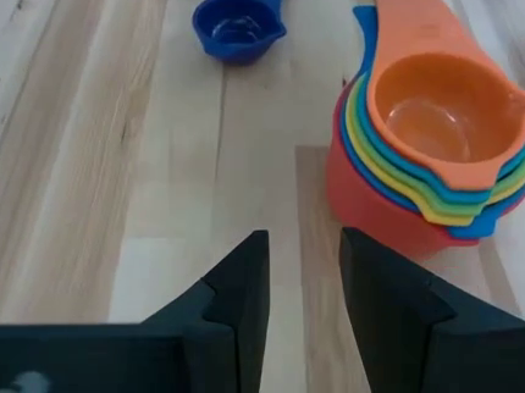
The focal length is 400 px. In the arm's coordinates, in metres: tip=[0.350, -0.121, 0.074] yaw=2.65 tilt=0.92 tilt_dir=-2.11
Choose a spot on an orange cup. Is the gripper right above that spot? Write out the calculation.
Orange cup: at (437, 105)
Spot straight below the gripper: (279, 317)
Error right in the image: about 0.068 m
Error up in the image: about 0.080 m
Image right, in the arm's axes = (cos(yaw), sin(yaw)) = (cos(2.65), sin(2.65)) = (-0.882, 0.472)
Image up, in the arm's axes = (-sin(yaw), cos(yaw)) = (-0.472, -0.882)
Move = error right * image right + error up * image up = 0.068 * (-0.882, 0.472) + 0.080 * (-0.472, -0.882) = (-0.098, -0.038) m
Goal = tip + move = (0.350, -0.121) + (-0.098, -0.038) = (0.252, -0.159) m
Distance to move = sqrt((-0.098)^2 + (-0.038)^2) = 0.105 m
Lined up (within 0.02 m)? 0.105 >= 0.02, so no
